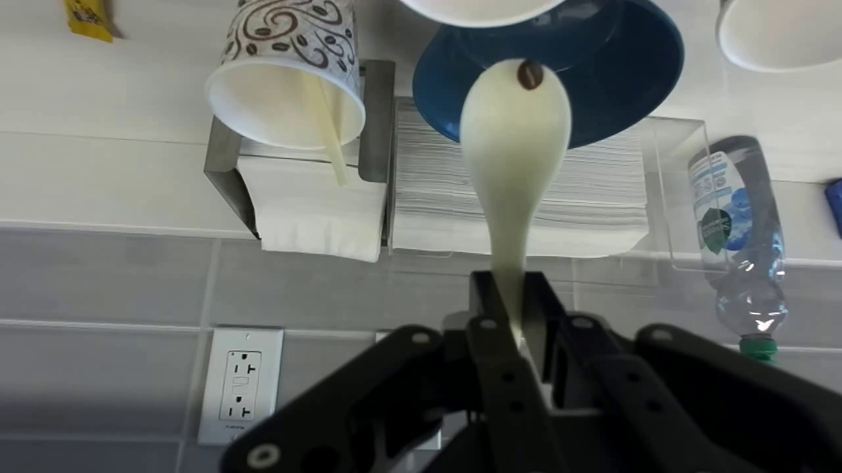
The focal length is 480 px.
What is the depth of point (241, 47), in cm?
24.2
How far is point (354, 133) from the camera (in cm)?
29.5
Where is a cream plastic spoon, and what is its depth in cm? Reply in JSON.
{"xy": [516, 109], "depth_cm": 16.9}
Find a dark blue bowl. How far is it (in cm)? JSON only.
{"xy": [621, 83], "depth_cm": 36.1}
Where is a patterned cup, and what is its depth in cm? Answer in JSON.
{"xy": [291, 35], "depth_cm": 24.4}
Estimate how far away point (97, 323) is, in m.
0.47
